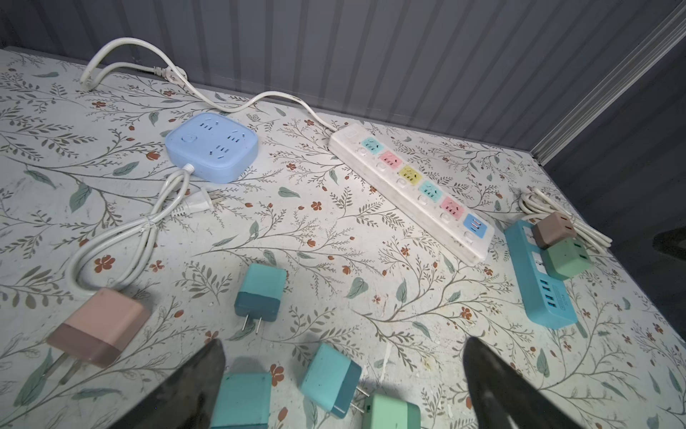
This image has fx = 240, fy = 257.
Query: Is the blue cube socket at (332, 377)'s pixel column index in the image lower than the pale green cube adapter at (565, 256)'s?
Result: yes
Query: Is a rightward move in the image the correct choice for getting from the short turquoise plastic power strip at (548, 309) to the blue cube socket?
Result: no
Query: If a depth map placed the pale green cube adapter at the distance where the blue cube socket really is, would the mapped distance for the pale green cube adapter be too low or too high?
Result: too low
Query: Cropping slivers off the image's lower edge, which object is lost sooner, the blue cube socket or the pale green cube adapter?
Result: the blue cube socket
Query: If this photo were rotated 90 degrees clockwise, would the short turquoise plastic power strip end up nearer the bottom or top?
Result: bottom
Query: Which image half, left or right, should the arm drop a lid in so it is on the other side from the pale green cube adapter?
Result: left
